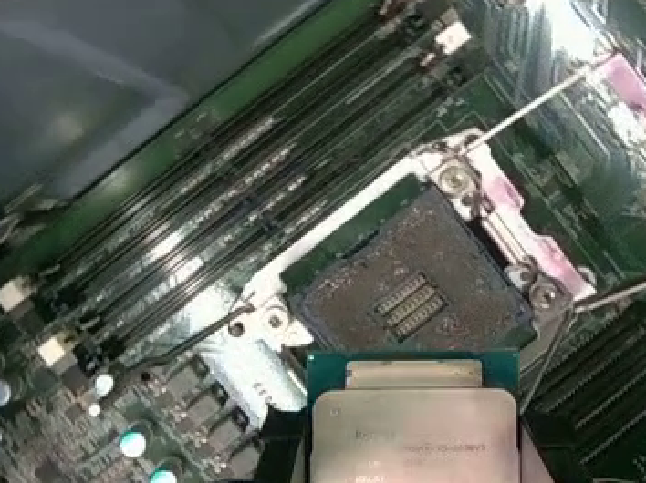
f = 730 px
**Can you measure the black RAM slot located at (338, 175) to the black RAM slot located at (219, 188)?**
3.7 cm

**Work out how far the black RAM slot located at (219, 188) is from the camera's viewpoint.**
22.7 cm

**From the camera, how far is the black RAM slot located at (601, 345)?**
22.7 cm

